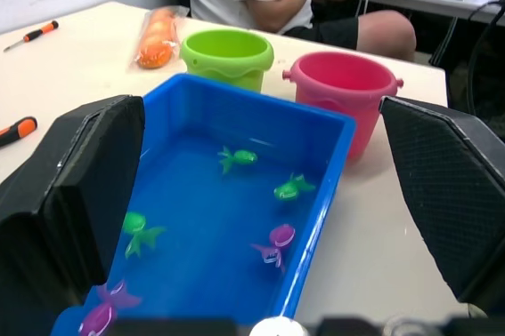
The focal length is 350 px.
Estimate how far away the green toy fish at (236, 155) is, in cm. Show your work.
True span ≈ 3.0 cm
Endpoints: (220, 161), (248, 151)
Apparent span = sqrt((248 - 220)^2 + (161 - 151)^2) = 30 px
Depth = focal length * true span / apparent span = 350 * 3.0 / 30 = 35.0 cm
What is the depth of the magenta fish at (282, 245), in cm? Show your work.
True span ≈ 2.9 cm
Endpoints: (263, 261), (294, 237)
Apparent span = sqrt((294 - 263)^2 + (261 - 237)^2) = 39 px
Depth = focal length * true span / apparent span = 350 * 2.9 / 39 = 26.0 cm
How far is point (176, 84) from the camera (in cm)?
34.6
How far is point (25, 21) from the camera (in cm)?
70.6
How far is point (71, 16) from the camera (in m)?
0.777
